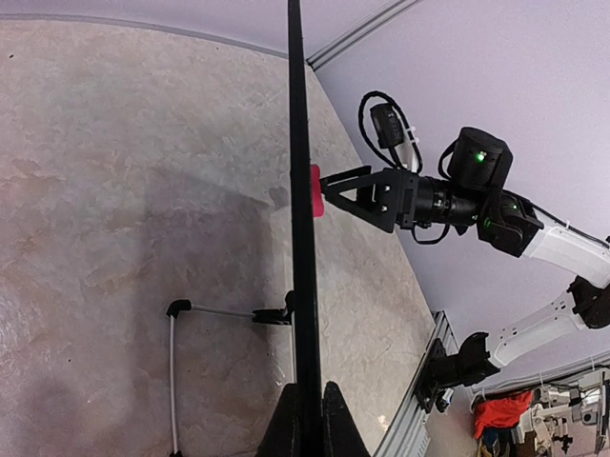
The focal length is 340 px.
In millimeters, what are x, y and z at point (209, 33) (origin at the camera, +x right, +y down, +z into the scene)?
(-170, -343, 507)

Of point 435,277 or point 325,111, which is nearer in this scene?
point 325,111

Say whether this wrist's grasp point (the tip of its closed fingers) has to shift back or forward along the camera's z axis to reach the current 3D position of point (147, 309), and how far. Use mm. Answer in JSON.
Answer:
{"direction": "forward", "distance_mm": 177}

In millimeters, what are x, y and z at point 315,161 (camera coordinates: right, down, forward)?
(18, -122, 599)

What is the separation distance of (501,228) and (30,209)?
1.610 ft

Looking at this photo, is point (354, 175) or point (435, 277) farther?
point (435, 277)

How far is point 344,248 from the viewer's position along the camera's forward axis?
0.562 meters

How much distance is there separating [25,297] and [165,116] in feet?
0.852

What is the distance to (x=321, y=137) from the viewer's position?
654mm

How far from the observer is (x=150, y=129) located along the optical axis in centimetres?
34.1

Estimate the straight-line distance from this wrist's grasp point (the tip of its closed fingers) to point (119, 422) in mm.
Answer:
216

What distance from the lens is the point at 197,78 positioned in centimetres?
43.2

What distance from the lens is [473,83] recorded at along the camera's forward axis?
2.105ft

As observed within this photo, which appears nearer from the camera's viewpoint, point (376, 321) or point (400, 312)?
point (376, 321)

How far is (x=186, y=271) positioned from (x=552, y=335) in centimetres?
58.0

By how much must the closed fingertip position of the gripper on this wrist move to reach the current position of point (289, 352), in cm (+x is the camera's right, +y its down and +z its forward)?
(-2.1, 9.5, 28.5)

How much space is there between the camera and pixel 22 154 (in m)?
0.217

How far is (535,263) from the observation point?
661 millimetres

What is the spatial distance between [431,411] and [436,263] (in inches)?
14.36

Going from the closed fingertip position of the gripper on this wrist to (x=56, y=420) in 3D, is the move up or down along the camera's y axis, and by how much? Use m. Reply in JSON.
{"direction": "down", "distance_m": 0.091}

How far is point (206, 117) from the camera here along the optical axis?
1.375 ft

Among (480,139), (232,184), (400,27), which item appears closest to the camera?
(480,139)

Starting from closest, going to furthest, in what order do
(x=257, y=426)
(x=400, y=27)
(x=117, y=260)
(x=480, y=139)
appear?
(x=117, y=260), (x=257, y=426), (x=480, y=139), (x=400, y=27)

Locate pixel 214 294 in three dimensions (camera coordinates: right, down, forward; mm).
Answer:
(-94, 68, 335)

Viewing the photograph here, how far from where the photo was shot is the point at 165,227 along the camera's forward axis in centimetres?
31.8

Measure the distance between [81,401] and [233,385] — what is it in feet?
0.499

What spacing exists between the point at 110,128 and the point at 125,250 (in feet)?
0.439
